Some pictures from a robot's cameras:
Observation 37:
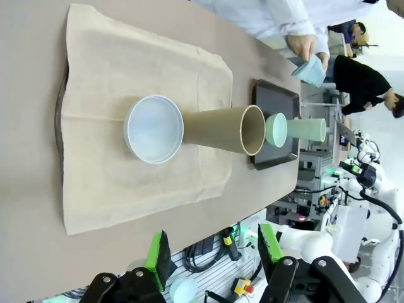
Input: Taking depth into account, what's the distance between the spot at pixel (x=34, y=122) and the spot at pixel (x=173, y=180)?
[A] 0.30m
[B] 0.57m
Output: A
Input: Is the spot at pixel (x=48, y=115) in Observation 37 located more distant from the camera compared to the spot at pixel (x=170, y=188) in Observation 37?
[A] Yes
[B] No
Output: B
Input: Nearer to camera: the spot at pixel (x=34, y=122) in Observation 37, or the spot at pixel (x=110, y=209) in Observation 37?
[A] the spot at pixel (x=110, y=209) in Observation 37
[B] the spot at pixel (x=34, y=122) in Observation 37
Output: B
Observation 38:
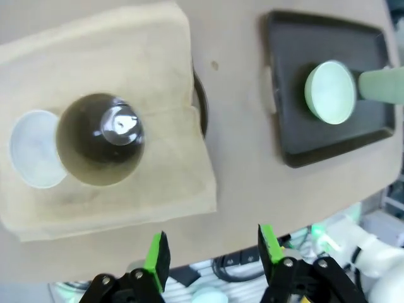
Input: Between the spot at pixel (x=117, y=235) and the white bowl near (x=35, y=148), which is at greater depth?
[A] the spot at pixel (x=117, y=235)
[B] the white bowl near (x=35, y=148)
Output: A
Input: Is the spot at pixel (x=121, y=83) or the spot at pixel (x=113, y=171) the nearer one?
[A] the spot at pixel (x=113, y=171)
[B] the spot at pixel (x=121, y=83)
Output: A
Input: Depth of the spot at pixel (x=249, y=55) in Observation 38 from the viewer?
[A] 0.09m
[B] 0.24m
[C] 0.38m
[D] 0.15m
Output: C
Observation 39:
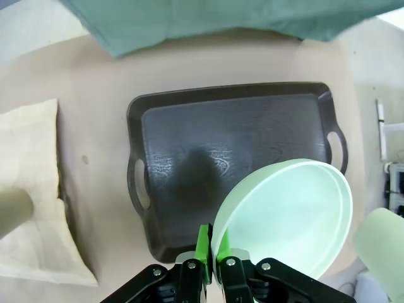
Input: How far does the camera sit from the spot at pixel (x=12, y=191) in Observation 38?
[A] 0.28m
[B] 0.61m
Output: A
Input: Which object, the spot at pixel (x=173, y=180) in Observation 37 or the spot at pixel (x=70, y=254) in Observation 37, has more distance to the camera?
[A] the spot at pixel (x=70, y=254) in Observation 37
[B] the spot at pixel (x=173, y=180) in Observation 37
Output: B
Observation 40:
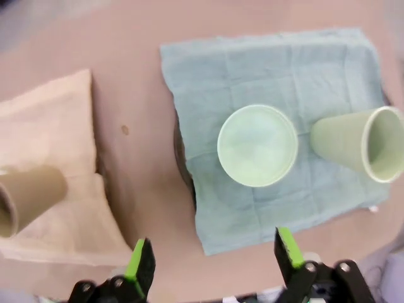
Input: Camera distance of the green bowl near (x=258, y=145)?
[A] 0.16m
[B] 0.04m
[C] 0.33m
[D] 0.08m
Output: C
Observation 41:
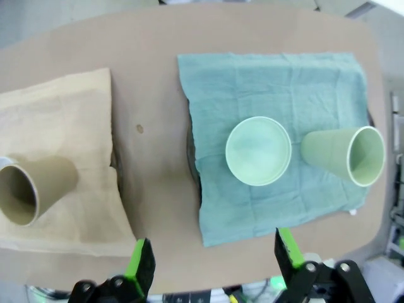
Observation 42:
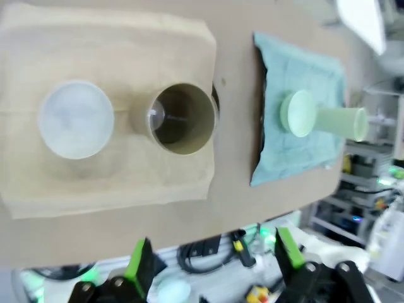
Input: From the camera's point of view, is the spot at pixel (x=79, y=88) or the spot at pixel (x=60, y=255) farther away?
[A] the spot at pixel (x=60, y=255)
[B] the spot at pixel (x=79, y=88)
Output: A
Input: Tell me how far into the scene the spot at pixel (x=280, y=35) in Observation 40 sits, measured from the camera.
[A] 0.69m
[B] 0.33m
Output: B
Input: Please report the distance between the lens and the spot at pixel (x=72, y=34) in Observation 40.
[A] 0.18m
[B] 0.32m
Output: B
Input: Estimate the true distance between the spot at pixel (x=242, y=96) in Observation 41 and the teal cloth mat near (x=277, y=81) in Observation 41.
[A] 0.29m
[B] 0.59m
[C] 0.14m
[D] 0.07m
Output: D
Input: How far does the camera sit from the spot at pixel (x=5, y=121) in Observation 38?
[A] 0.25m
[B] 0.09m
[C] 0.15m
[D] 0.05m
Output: A
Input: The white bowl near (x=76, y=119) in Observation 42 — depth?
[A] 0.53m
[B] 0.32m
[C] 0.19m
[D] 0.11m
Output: B
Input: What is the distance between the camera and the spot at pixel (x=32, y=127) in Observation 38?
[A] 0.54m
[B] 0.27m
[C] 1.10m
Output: B
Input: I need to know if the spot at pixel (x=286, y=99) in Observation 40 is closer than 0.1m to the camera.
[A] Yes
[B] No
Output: B
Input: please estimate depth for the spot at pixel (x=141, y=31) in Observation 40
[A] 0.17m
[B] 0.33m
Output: B
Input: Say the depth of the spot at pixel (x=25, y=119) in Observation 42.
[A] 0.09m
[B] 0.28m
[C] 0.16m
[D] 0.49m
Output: B
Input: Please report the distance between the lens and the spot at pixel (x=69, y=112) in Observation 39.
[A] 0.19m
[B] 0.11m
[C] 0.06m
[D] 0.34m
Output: D
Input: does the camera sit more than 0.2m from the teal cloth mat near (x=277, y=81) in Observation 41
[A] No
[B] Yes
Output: B
